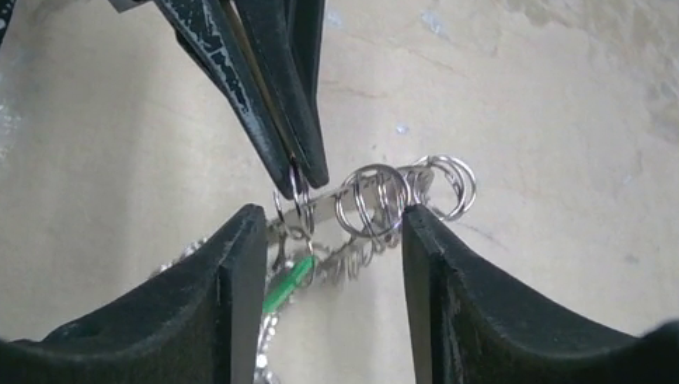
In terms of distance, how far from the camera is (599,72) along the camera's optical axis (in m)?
0.414

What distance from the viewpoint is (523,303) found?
3.43 inches

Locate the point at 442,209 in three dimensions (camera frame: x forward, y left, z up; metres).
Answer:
(0.345, -0.058, -0.009)

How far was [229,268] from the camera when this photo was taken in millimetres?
101

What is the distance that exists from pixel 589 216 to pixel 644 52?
0.494ft

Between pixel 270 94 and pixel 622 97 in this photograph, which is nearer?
pixel 270 94

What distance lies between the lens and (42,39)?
327 millimetres

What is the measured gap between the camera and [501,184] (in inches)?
14.21

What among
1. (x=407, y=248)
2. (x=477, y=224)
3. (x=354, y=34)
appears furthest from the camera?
(x=354, y=34)

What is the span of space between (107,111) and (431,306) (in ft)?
0.875

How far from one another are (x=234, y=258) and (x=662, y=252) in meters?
0.339

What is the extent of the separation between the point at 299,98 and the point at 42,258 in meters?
0.190

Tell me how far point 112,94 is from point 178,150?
0.048 meters

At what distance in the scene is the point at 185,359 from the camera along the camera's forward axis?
71 millimetres

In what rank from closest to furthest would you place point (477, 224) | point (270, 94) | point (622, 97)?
point (270, 94) → point (477, 224) → point (622, 97)

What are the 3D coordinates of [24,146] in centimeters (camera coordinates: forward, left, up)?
(30.3, 15.8, 2.3)

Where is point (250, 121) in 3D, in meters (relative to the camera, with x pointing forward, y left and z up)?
(0.157, 0.023, 0.018)

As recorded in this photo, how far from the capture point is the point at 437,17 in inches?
15.72

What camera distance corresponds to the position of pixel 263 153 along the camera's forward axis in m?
0.161

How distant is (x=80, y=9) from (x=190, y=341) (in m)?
0.319

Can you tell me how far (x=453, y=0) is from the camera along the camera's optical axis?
1.342ft

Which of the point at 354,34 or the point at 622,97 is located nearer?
the point at 354,34

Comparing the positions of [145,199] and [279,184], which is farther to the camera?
[145,199]
